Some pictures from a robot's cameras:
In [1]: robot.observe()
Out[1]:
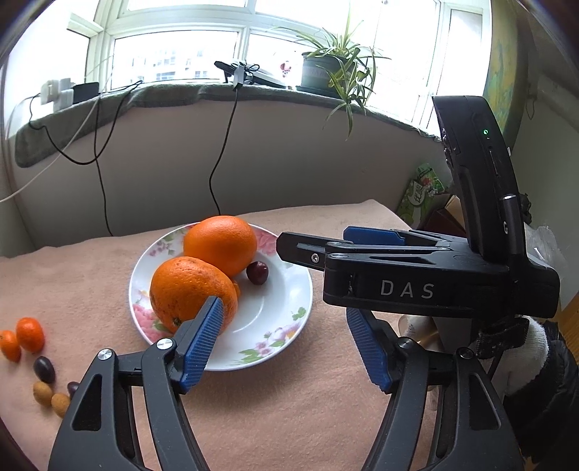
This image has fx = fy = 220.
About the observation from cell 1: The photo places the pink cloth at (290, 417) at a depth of 134 millimetres.
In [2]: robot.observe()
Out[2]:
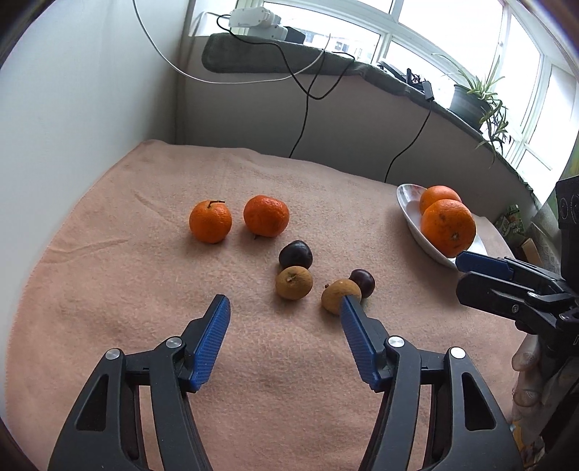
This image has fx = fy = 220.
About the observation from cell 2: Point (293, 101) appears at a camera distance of 369 millimetres.
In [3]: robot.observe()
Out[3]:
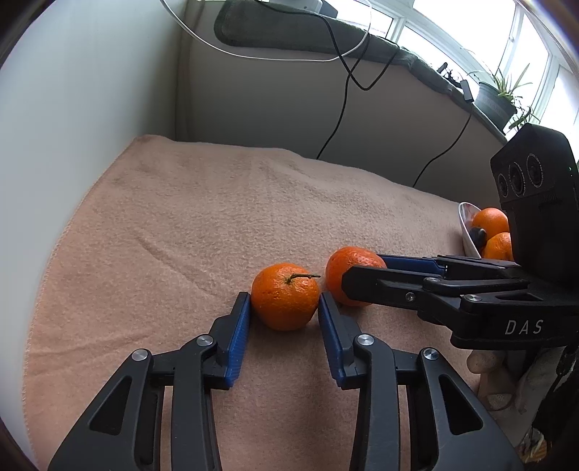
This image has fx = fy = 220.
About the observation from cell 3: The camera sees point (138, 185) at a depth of 152 millimetres.
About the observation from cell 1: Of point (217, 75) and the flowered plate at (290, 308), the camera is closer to the flowered plate at (290, 308).
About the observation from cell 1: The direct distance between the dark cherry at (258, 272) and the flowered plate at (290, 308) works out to 52 millimetres.
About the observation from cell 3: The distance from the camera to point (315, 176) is 217 millimetres.
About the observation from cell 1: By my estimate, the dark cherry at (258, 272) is 226 millimetres from the camera.
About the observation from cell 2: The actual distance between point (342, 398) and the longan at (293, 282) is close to 89 millimetres.
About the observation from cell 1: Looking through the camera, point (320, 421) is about 133 millimetres away.
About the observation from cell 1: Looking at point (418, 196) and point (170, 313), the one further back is point (418, 196).
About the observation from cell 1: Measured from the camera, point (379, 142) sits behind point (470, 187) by 471 millimetres.
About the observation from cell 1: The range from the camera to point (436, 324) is 99 millimetres.
